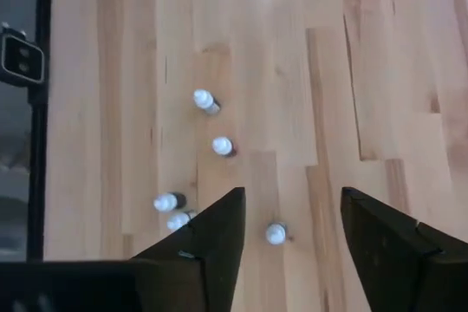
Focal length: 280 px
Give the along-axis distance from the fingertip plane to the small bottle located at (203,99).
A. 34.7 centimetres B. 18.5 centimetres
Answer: B.
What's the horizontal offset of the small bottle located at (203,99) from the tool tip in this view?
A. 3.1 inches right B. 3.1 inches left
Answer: B.
